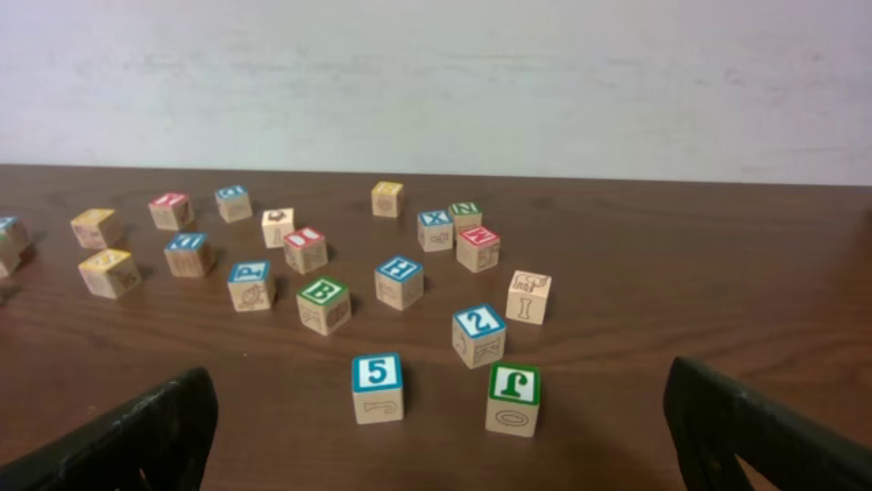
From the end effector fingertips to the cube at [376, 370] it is 191 mm.
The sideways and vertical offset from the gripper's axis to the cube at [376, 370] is 35 mm to the left and 116 mm down.
